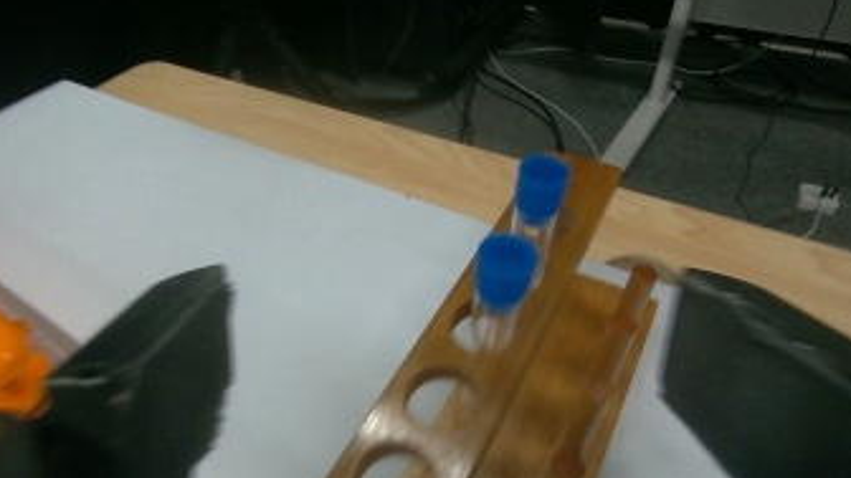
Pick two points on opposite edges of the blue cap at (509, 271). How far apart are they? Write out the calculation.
Real size ≈ 1.5 cm
Edge pixels: (477, 271), (533, 271)
Apparent size = 533 - 477 = 56 px
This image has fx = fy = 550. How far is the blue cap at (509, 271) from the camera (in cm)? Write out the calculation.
Distance from the camera = focal length · real size / apparent size = 550 · 1.5 / 56 = 14.7 cm
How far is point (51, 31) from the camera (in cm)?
109.7
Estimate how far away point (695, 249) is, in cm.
34.3
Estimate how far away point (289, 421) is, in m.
0.258
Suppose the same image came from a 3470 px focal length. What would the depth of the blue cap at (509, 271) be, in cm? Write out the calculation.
Distance from the camera = focal length · real size / apparent size = 3470 · 1.5 / 56 = 92.9 cm
